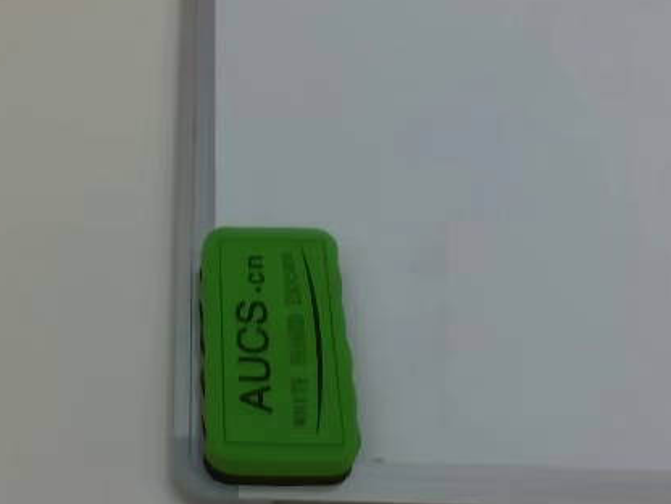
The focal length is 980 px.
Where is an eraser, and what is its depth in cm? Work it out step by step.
Position in the image: (281, 424)
Edges: (203, 357), (350, 354)
Span in the image = sqrt((350 - 203)**2 + (357 - 354)**2) = 147 px
True span ~ 5.8 cm
Distance = focal length * true span / span in the image = 980 * 5.8 / 147 = 38.7 cm
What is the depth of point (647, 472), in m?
0.39
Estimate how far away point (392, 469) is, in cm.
38.7
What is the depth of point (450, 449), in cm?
39.4
